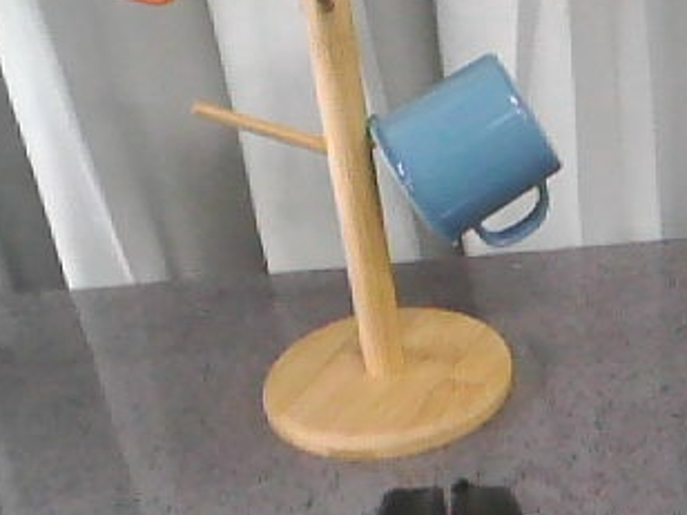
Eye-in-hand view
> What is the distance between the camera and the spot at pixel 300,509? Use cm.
about 50.4 centimetres
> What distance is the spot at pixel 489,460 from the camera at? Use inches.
about 20.2 inches
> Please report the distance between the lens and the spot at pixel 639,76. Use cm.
about 65.1 centimetres
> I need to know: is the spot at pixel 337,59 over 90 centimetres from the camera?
nope
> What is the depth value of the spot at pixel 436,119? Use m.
about 0.502 metres
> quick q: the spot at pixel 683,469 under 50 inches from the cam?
yep
